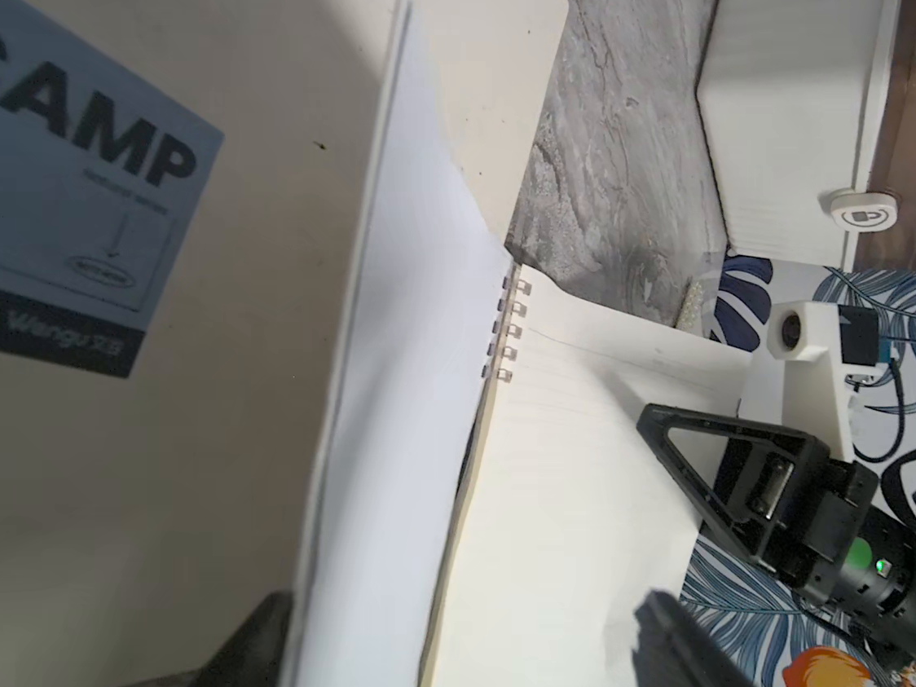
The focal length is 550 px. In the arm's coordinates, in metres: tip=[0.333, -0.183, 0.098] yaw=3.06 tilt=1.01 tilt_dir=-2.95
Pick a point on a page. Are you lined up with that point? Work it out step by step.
Page: at (575, 533)
Where the gripper would land if it went straight down: (201, 483)
Error right in the image: about 0.195 m
Error up in the image: about -0.116 m
Image right, in the arm's axes = (cos(yaw), sin(yaw)) = (cos(3.06), sin(3.06)) = (-0.997, 0.082)
Image up, in the arm's axes = (-sin(yaw), cos(yaw)) = (-0.082, -0.997)
Move = error right * image right + error up * image up = 0.195 * (-0.997, 0.082) + (-0.116) * (-0.082, -0.997) = (-0.185, 0.132) m
New position = tip + move = (0.333, -0.183) + (-0.185, 0.132) = (0.148, -0.051) m
Length of the move = sqrt((-0.185)^2 + 0.132^2) = 0.227 m
Lined up (within 0.02 m)? 0.227 >= 0.02, so no
